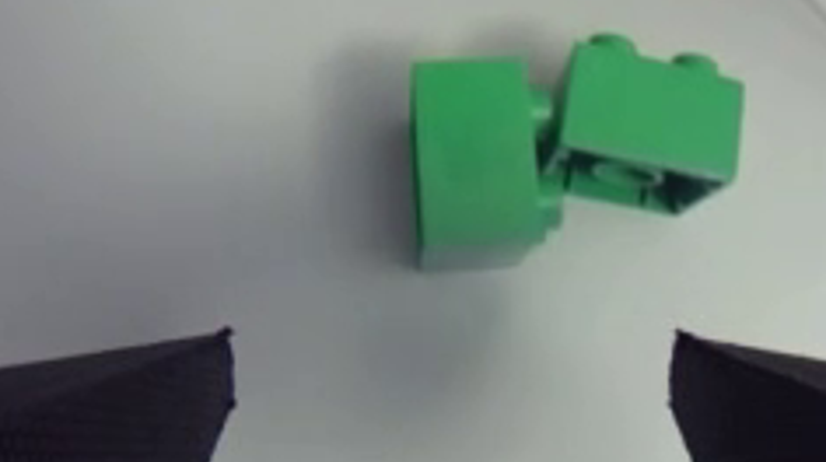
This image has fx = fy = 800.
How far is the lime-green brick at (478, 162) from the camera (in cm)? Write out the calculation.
Real size ≈ 2.0 cm
Endpoints: (413, 166), (539, 159)
Size in the image = √((539 - 413)² + (166 - 159)²) = 126 px
Depth = focal length · real size / size in the image = 800 · 2.0 / 126 = 12.7 cm
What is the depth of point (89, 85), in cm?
15.9
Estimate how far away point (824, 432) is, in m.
0.068
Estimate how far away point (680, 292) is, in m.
0.155
